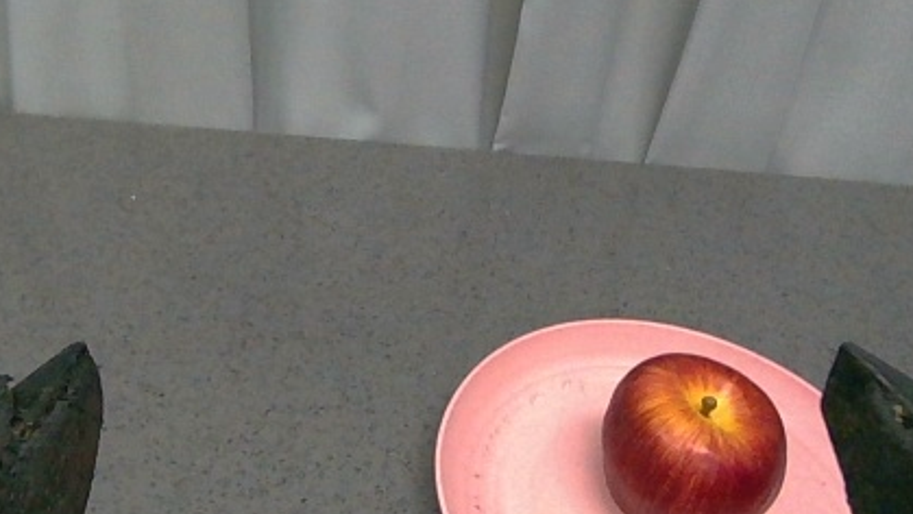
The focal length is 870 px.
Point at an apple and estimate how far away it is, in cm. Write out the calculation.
Pixel: (691, 430)
Edges: (608, 487), (771, 405)
Apparent span = sqrt((771 - 608)^2 + (487 - 405)^2) = 182 px
Actual span: about 8.2 cm
Depth = focal length * actual span / apparent span = 870 * 8.2 / 182 = 39.2 cm
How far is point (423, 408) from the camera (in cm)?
48.1
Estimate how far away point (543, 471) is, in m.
0.437
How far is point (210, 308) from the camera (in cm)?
54.7
